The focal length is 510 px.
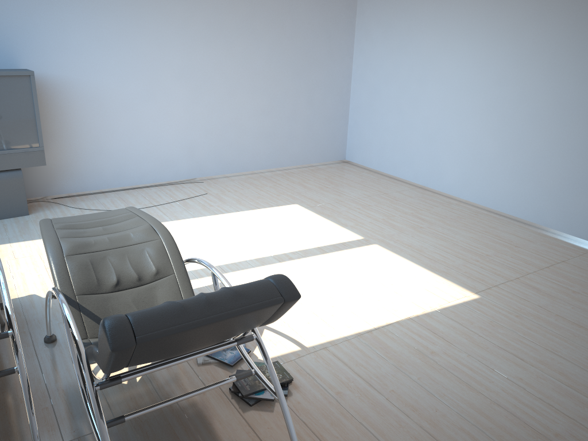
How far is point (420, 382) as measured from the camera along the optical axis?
2.97 m

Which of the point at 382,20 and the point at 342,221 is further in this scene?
the point at 382,20

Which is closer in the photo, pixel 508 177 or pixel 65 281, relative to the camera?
pixel 65 281

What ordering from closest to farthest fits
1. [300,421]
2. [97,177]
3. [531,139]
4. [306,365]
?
[300,421] → [306,365] → [531,139] → [97,177]

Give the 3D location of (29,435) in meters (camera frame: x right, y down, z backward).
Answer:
(-1.28, 1.04, -2.47)

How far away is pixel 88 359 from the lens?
2.28 meters

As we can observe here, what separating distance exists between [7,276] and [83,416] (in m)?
1.92

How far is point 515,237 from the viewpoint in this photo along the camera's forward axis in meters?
5.26

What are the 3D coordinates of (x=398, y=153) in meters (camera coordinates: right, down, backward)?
(1.46, -0.95, -7.14)

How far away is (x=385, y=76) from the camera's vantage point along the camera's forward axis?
7106 mm

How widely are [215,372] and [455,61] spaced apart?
483 centimetres

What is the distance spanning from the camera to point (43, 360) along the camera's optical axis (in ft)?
9.94

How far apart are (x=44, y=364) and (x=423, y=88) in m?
5.41

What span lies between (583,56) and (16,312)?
5.37 metres

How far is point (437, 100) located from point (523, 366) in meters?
4.08

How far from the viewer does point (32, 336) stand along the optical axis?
325 cm

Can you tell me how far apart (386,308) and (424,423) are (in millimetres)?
1188

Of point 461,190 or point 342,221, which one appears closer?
point 342,221

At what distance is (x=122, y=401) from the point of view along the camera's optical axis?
2.72 m

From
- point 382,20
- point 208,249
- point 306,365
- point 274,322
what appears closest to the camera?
point 306,365

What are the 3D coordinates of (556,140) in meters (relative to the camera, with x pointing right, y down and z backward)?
(2.70, -0.82, -5.23)

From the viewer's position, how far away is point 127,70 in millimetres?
5880

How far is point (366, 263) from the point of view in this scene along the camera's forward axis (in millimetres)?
4513
